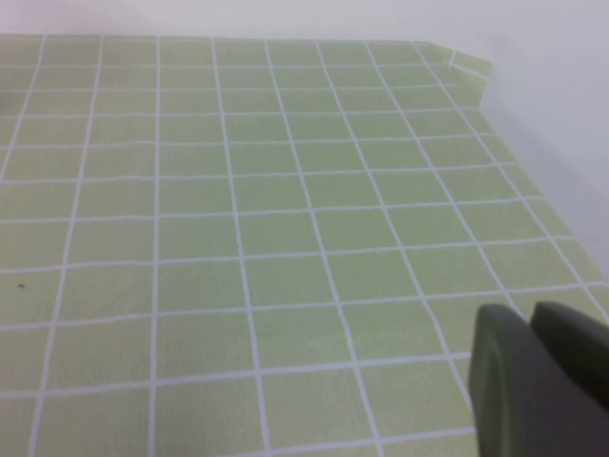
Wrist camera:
direct distance the surface at <123, 371>–the surface at <283, 241> (m) = 0.153
camera range to the surface at <123, 371> (m) = 0.310
the surface at <324, 237> depth estimate (m) = 0.431
